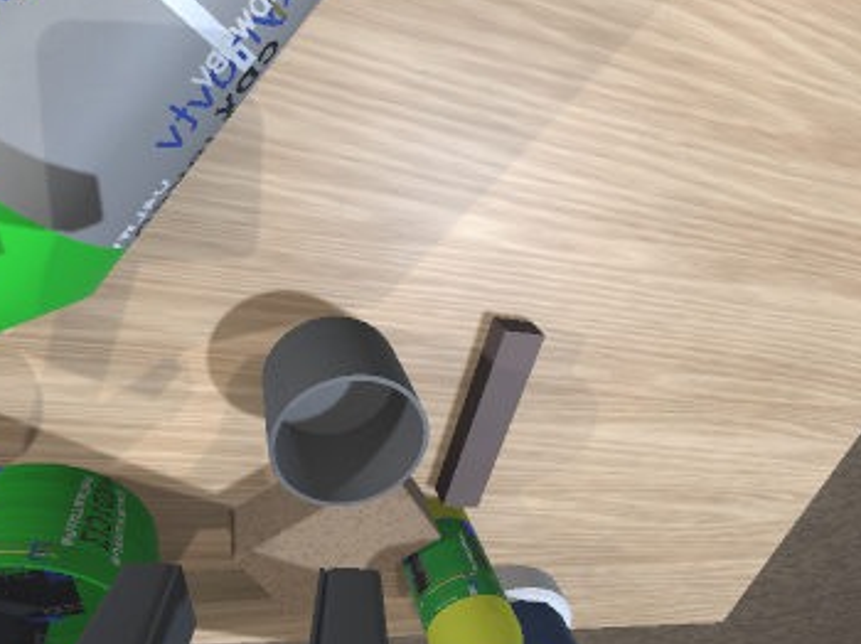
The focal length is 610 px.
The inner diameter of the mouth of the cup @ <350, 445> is 5.8 centimetres.
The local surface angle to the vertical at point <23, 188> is 83°.
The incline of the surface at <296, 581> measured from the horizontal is 0°.
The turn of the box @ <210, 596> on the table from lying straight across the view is 12°.
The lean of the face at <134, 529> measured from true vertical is 5°.
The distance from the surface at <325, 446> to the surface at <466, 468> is 7.4 centimetres.
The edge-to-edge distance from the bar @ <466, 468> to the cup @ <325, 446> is 3.8 centimetres.
